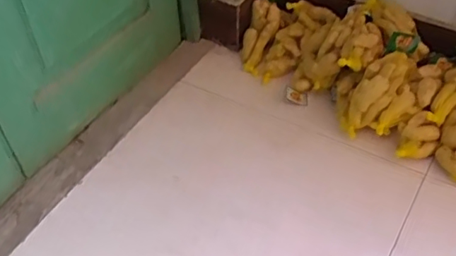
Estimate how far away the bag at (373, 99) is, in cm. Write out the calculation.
Edges: (402, 52), (347, 132)
True size ≈ 20.7 cm
Apparent size = √((402 - 347)² + (132 - 52)²) = 97 px
Focal length ≈ 540 px
Depth = focal length · true size / apparent size = 540 · 20.7 / 97 = 115.2 cm
